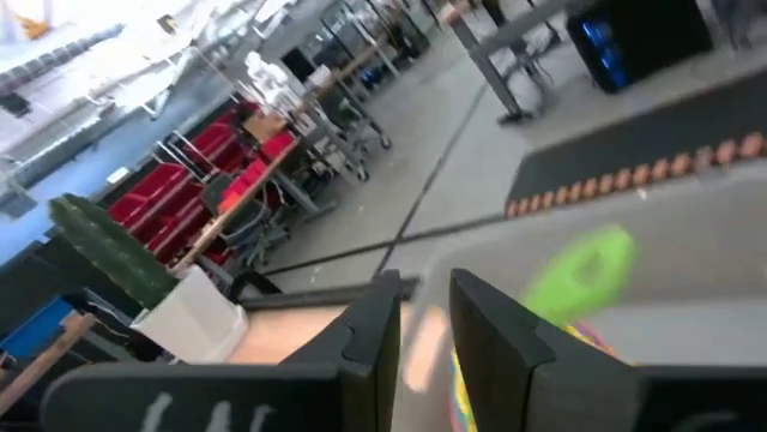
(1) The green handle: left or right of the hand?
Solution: Right.
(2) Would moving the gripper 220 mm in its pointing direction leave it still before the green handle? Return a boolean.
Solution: False
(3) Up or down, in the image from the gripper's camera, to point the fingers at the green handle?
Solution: Down.
